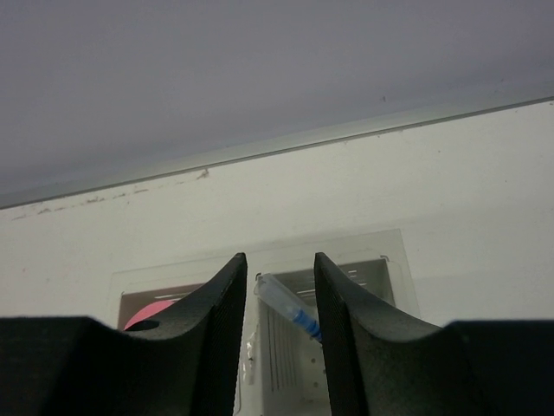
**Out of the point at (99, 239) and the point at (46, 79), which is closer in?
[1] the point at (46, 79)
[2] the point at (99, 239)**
1

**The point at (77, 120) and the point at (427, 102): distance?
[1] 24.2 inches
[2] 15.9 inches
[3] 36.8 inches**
2

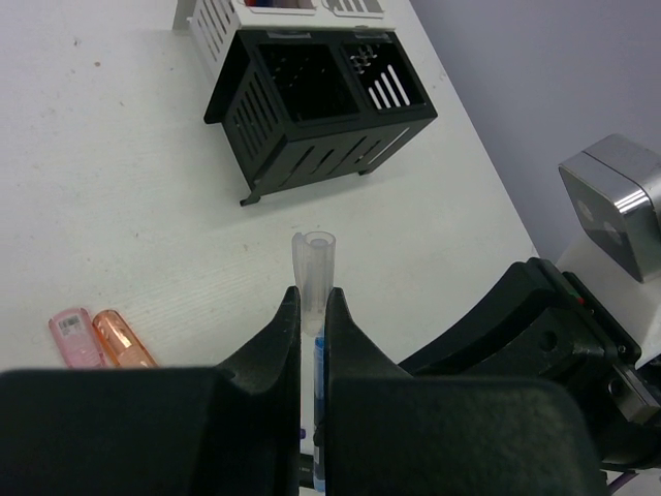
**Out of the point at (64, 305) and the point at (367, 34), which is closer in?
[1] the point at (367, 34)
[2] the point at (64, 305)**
2

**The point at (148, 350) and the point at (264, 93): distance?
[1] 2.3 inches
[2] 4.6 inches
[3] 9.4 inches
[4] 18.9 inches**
3

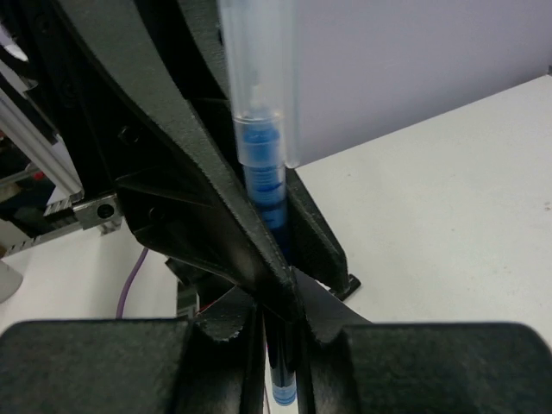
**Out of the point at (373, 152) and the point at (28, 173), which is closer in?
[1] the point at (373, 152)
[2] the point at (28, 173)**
1

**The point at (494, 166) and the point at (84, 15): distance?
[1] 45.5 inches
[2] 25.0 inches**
2

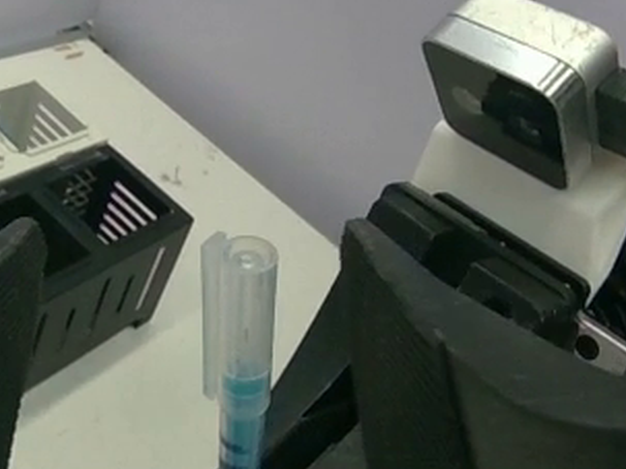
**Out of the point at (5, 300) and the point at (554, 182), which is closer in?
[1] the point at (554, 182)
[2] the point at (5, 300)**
2

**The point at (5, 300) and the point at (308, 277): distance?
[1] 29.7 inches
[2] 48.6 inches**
1

